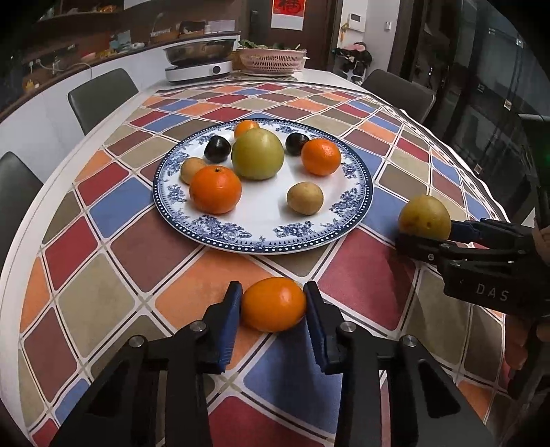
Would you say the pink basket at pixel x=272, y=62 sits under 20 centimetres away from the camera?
no

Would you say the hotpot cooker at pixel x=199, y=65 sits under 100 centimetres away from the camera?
yes

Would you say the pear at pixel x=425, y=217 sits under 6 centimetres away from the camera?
no

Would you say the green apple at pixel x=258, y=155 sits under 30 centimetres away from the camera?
yes

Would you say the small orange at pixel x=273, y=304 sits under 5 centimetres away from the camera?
no

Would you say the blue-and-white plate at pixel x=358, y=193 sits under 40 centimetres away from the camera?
yes

